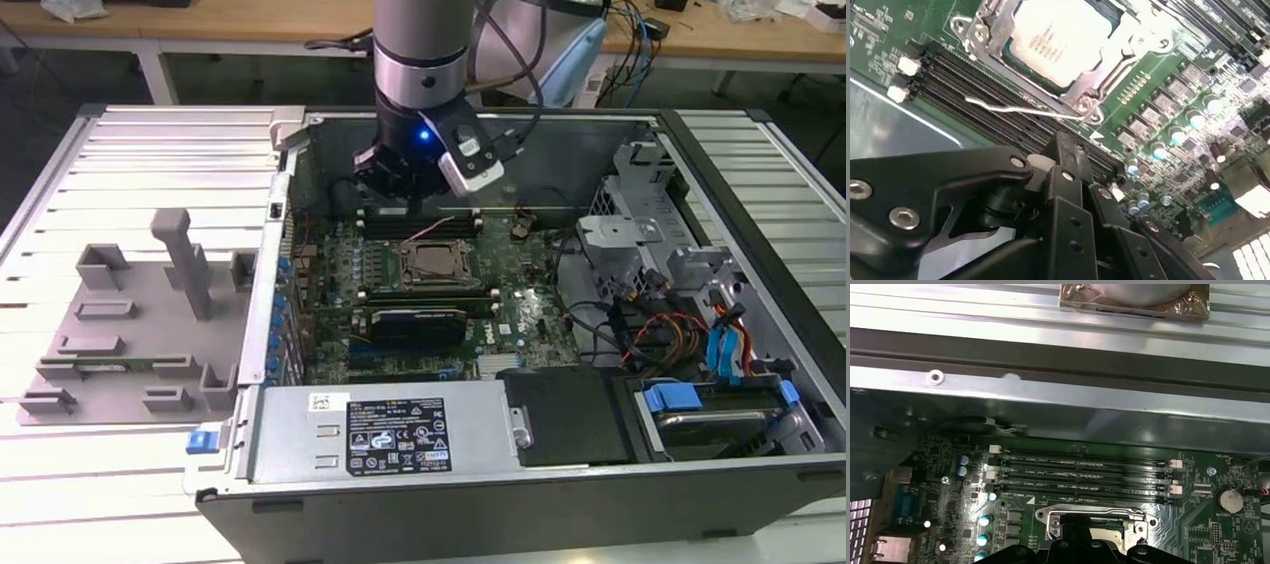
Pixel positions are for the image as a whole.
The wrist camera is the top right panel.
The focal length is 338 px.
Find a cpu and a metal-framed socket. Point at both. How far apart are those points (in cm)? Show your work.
Cpu: at (1058, 36), depth ≈ 17.4 cm
Metal-framed socket: at (994, 6), depth ≈ 17.0 cm
Difference in the image plane ≈ 3.6 cm
Depth difference = 17.4 − 17.0 = 0.4 cm
Distance = √(difference in the image plane² + depth difference²) = √(3.6² + 0.4²) = 3.6 cm
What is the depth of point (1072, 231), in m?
0.09
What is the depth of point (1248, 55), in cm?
16.3
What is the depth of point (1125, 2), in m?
0.17
